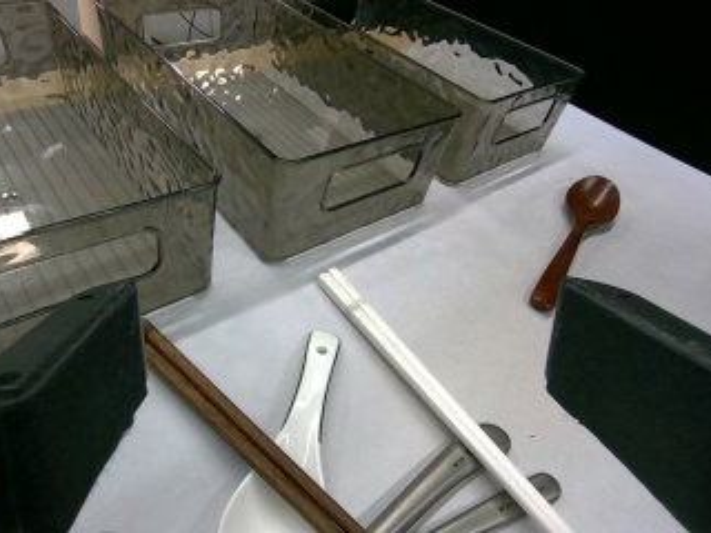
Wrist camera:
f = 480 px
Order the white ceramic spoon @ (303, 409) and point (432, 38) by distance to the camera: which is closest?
The white ceramic spoon @ (303, 409) is the nearer one.
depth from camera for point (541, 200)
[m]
Its depth is about 0.425 m.
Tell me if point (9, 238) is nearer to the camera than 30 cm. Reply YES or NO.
YES.
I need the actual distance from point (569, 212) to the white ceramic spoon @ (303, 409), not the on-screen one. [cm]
About 30.6 cm.
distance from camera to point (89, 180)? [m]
Roughly 0.314 m from the viewpoint.
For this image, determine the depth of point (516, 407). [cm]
Close to 26.6 cm.
